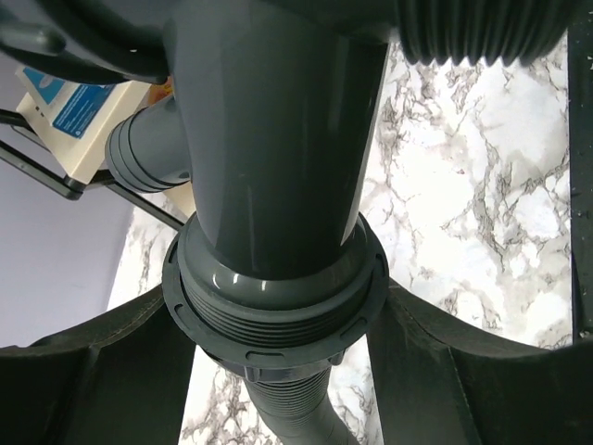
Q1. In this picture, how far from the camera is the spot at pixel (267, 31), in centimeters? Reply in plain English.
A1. The camera is separated from the spot at pixel (267, 31) by 6.0cm.

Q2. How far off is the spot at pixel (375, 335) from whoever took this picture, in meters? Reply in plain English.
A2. The spot at pixel (375, 335) is at a depth of 0.120m.

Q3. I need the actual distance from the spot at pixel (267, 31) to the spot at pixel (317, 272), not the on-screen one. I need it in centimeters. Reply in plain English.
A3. The distance separating the spot at pixel (267, 31) and the spot at pixel (317, 272) is roughly 5.7cm.

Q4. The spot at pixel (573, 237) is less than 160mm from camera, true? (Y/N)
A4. N

